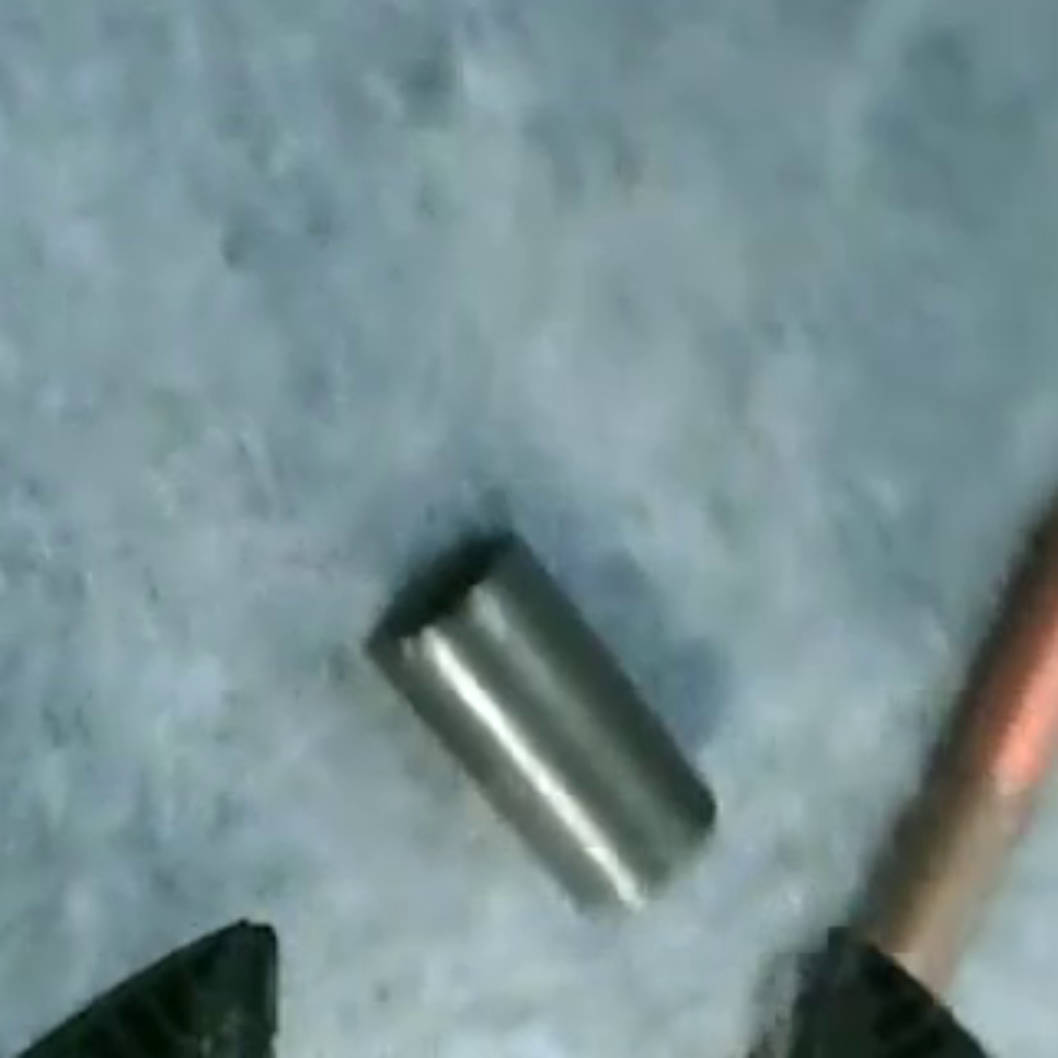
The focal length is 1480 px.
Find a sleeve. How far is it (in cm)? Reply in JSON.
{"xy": [550, 721], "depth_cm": 13.4}
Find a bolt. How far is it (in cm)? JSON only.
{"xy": [1007, 740], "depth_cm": 14.0}
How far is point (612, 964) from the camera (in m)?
0.16
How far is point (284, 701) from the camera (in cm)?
15.0
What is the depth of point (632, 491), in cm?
14.0
